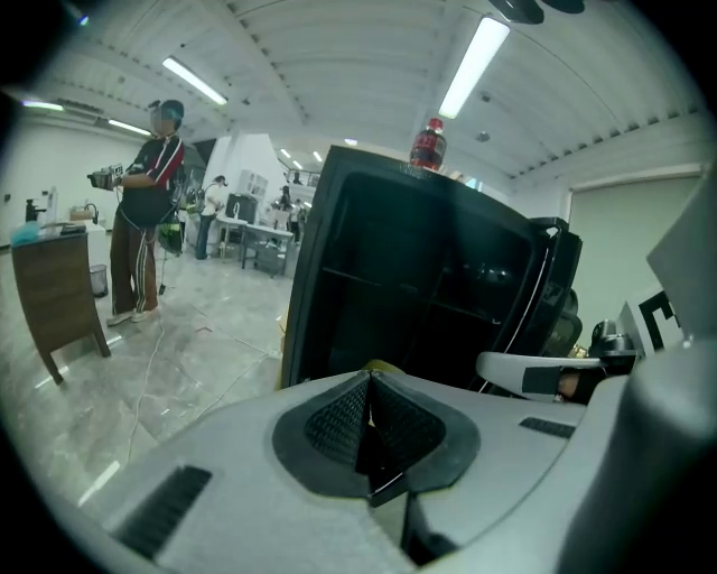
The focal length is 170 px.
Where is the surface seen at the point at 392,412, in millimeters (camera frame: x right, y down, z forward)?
(17, 70, 81)

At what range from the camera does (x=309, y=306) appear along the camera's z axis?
0.796ft

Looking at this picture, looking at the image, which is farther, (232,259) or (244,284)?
(232,259)

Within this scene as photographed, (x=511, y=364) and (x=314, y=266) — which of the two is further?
(x=314, y=266)

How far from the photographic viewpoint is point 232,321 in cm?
130.6

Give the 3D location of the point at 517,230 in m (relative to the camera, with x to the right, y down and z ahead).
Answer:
(0.229, -0.083, 0.193)

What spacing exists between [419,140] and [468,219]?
167mm

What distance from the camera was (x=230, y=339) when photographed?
43.15 inches

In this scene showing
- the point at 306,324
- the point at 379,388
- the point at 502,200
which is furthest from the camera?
the point at 502,200

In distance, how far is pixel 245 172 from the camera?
2.805 meters

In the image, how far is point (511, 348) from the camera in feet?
0.790

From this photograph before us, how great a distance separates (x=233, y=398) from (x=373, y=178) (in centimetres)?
114.8

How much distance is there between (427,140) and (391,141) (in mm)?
2864

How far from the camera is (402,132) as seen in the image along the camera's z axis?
211.5 centimetres

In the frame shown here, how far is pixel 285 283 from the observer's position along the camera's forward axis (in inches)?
100.06

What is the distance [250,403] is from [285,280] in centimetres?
286.9

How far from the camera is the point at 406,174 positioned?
7.58 inches
